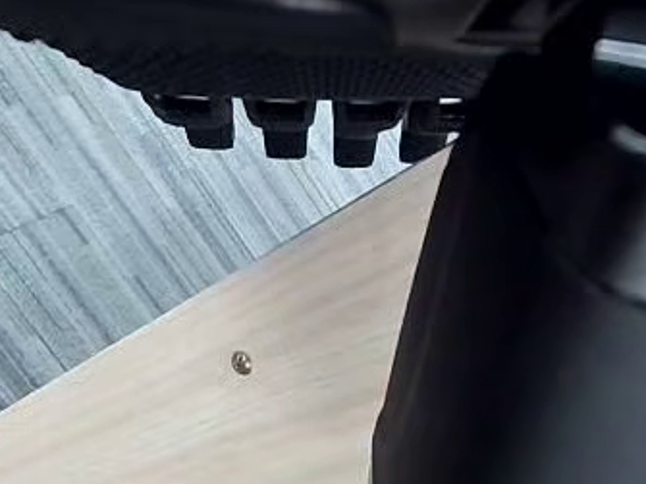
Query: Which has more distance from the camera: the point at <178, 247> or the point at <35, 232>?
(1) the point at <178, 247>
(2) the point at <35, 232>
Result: 1
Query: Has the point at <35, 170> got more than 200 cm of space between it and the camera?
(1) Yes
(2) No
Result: 2
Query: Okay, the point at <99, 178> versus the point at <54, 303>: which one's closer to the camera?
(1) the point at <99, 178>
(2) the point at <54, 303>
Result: 2
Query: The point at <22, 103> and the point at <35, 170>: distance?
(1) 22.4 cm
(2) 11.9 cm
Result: 2
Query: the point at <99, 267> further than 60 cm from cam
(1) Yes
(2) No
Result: 1
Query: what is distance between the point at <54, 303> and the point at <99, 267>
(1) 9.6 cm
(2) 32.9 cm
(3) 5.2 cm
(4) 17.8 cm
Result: 1
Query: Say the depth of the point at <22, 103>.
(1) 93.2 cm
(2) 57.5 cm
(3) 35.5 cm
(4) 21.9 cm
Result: 1
